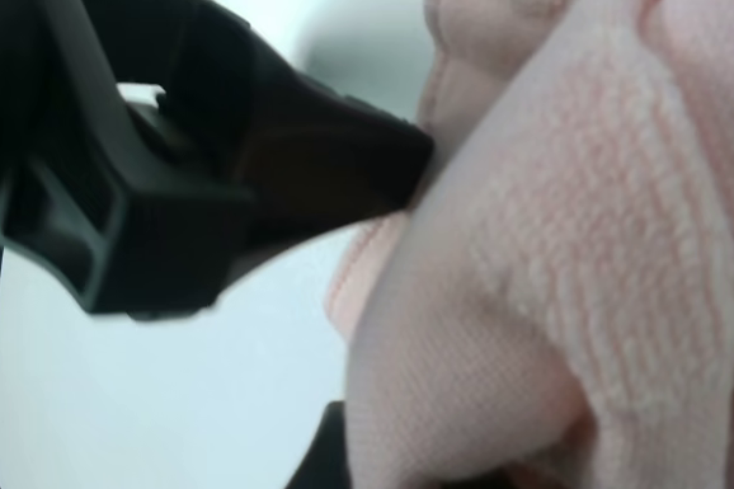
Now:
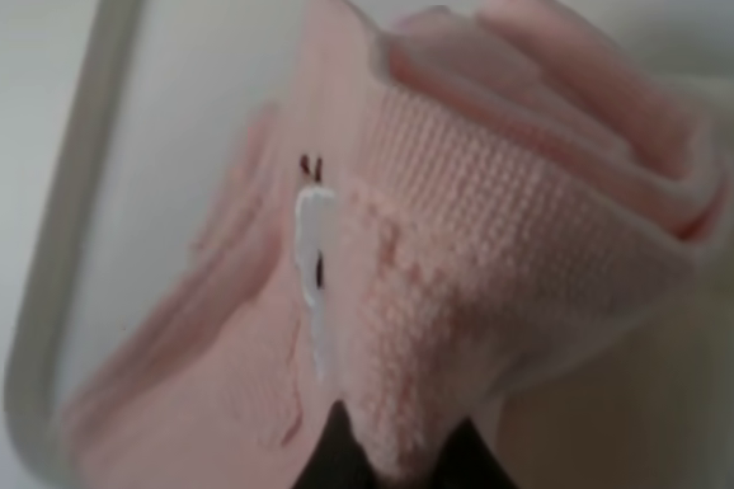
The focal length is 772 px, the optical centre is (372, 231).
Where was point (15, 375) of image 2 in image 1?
out of view
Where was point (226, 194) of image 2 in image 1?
out of view
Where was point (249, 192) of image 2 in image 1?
out of view
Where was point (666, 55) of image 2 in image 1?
out of view
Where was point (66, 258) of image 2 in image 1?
out of view
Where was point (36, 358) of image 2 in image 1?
out of view
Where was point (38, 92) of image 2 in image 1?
out of view
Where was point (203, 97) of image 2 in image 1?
out of view
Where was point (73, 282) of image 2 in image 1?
out of view
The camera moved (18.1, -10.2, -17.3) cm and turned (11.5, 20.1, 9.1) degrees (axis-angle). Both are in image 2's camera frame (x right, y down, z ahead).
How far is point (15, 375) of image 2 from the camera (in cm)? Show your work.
In image 1: out of view, so can't triangulate
Estimated depth: about 29.9 cm
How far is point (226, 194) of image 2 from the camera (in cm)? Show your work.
In image 1: out of view, so can't triangulate
Estimated depth: about 25.5 cm
